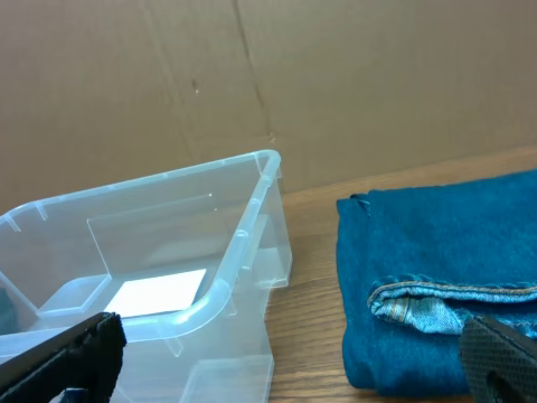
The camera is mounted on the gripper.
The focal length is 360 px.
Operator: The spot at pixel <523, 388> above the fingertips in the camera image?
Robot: no
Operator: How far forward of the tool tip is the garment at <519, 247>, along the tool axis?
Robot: 186 millimetres
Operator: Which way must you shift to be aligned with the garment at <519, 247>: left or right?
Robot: right
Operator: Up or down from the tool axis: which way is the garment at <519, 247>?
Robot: down
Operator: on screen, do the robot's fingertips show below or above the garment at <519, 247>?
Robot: below
